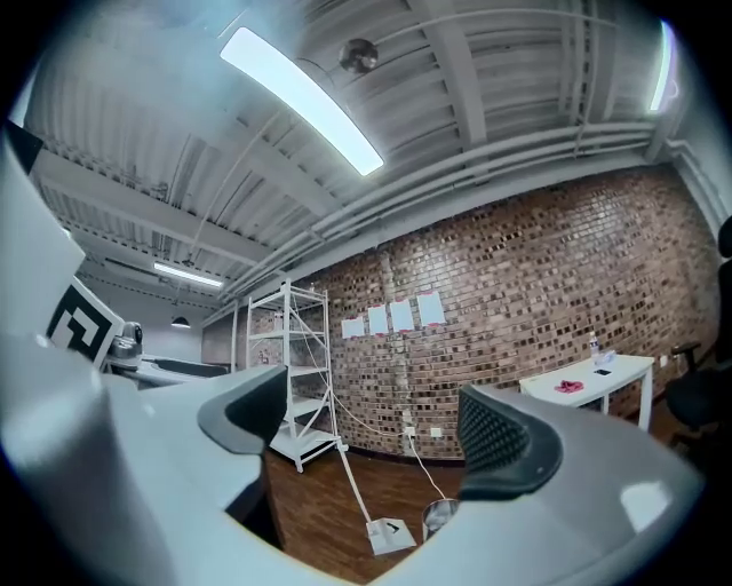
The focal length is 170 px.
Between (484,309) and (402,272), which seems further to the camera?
(402,272)

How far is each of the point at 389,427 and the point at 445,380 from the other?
0.743m

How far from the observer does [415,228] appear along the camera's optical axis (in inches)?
72.09

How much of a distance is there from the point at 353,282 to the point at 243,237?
1.985 m

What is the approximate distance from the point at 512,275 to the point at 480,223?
589 millimetres

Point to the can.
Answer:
[437,519]

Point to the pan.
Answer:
[388,535]

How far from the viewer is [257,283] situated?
3.391 meters

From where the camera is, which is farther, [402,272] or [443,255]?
[402,272]

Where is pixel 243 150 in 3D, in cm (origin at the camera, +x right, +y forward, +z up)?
(-99.8, 99.8, 110.1)

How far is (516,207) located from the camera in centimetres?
129.2

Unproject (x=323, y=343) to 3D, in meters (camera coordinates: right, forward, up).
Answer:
(-0.513, 1.944, -0.671)

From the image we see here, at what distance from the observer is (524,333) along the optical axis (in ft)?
3.524

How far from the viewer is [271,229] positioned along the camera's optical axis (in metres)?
2.393

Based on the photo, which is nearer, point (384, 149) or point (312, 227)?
point (384, 149)

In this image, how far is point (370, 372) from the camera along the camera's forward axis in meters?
1.690

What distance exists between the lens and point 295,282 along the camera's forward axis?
2.754 metres

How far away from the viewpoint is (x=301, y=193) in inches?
62.08

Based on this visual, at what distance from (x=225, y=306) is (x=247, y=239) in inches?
112.52
